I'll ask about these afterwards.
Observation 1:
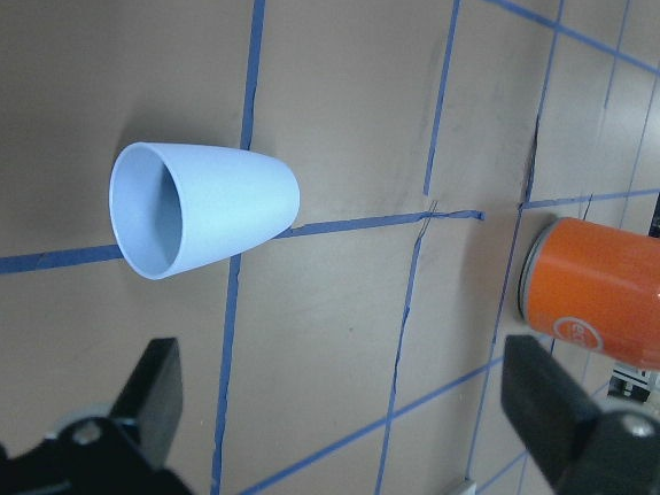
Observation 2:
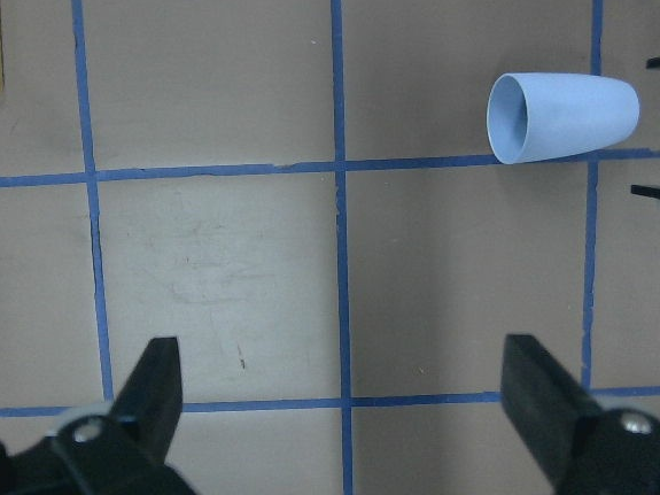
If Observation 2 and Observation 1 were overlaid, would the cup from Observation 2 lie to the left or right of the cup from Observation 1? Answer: right
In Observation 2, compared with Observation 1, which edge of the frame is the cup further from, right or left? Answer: left
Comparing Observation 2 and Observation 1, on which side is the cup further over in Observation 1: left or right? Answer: left
